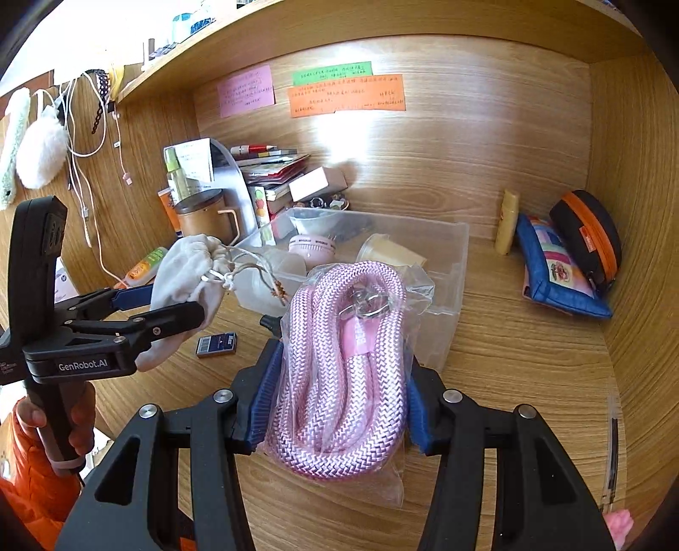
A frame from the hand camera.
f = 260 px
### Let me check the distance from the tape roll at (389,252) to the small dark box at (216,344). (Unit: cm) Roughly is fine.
21 cm

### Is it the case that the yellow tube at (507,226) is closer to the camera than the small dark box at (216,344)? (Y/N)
N

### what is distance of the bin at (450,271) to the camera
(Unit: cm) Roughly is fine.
32 cm

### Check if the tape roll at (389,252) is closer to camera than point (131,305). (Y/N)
N

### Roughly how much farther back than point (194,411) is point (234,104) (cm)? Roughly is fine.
36 cm

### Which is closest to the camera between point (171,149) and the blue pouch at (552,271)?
the blue pouch at (552,271)

